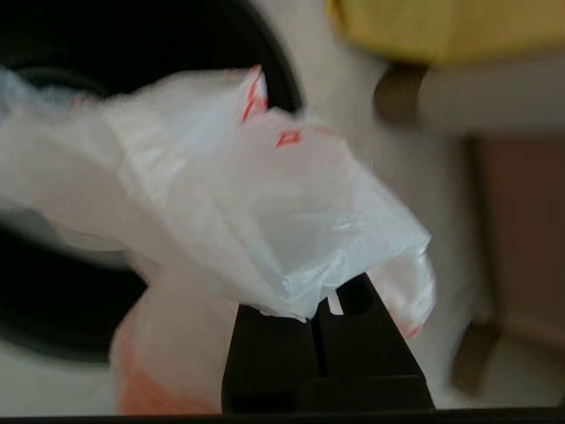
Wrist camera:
Point 404,144 — depth? In cm, please.

93.5 cm.

Is point 85,376 less than 64 cm from the camera? (yes/no)

Yes.

depth of point 439,314
In cm, please.

107.3 cm.

How far is point 528,384 from where the picture was taken? In cm, please.

99.6 cm.

I'd like the distance from the camera to point 7,375. In cm, please.

40.8 cm.

So how far away from us is point 464,364 in this picture? In cm, please.

116.5 cm.

how far is it point 528,384 to point 404,144
In cm, please.

68.7 cm.

distance camera point 466,25
In cm, please.

62.4 cm.

